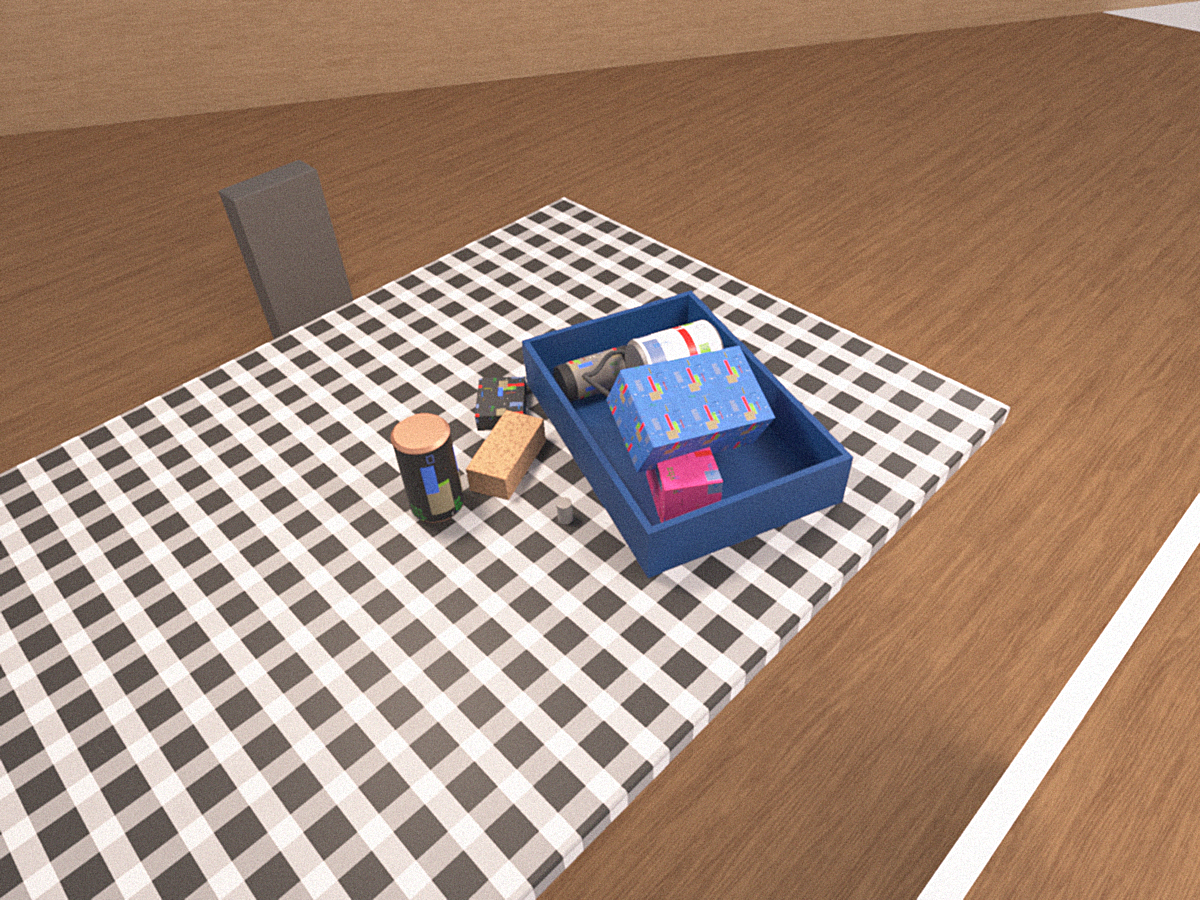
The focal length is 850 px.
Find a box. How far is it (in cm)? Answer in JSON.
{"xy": [506, 455], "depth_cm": 103.4}
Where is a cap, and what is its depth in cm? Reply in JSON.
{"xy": [564, 510], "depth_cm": 98.5}
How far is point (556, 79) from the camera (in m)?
3.92
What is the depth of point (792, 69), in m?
3.90
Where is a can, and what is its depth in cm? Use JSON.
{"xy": [428, 467], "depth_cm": 94.4}
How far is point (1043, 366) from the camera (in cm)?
230.2
